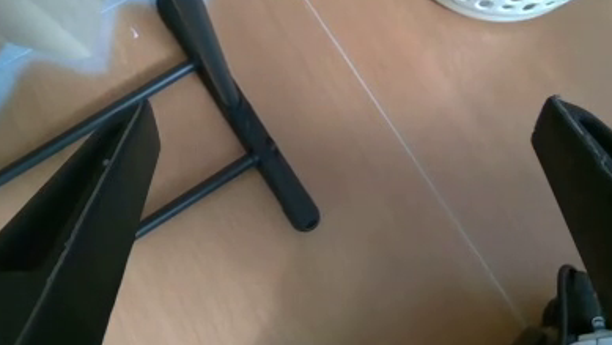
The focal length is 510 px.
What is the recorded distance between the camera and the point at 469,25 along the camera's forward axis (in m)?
0.77

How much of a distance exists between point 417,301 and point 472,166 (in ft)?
0.67

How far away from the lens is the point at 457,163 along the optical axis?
73.5 centimetres

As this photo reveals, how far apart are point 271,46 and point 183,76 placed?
5.36 inches

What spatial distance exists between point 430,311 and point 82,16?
604mm

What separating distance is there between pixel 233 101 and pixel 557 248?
487mm

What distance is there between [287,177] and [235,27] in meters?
0.25

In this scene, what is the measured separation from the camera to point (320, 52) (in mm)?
760

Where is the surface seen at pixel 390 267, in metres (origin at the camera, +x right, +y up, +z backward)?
(0.115, -0.126, -0.710)

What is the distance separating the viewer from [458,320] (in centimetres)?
70.0

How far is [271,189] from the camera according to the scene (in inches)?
27.94

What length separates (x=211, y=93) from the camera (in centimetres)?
73.2

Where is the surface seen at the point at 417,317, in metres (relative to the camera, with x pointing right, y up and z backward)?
(0.148, -0.191, -0.700)

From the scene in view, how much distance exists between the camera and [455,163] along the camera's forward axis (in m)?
0.73

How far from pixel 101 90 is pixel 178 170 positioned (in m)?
0.17

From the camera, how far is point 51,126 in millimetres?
742

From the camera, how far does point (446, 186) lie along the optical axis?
2.391 feet

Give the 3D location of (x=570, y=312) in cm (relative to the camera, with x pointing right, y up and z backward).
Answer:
(24.8, -13.1, -49.0)
